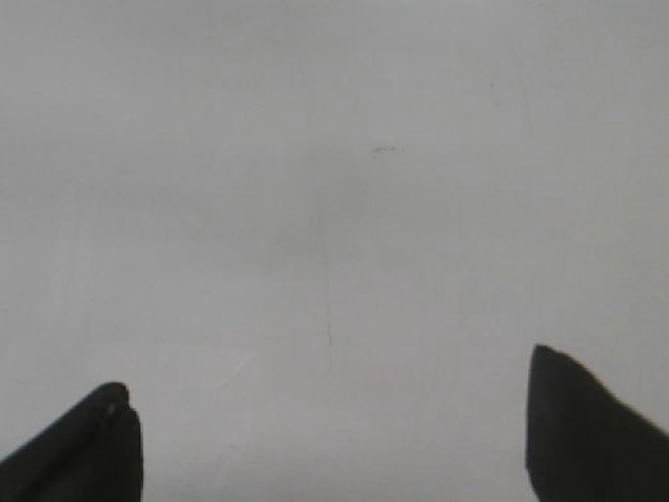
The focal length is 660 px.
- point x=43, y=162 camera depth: 12 inches
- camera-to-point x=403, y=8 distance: 11 inches
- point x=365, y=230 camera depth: 12 inches
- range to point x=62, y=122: 12 inches
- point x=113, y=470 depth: 4 inches
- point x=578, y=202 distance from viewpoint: 12 inches
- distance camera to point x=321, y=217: 12 inches
